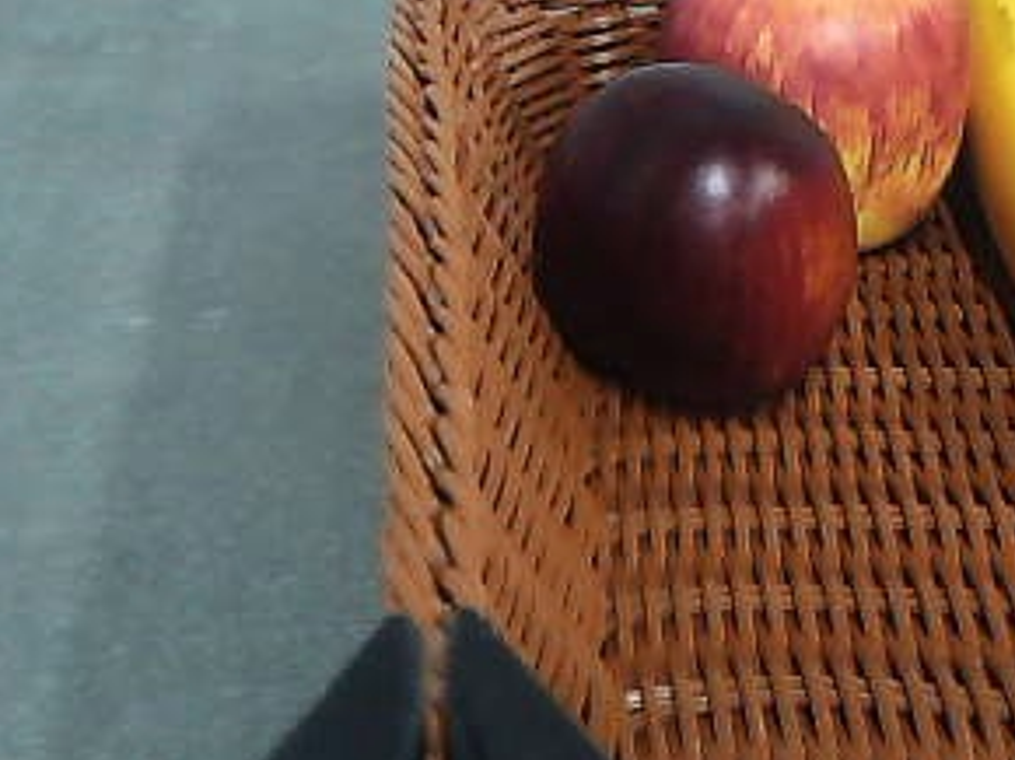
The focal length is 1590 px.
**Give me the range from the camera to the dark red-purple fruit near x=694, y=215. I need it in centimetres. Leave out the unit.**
29.3

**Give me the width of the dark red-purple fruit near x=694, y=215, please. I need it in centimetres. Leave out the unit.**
6.4

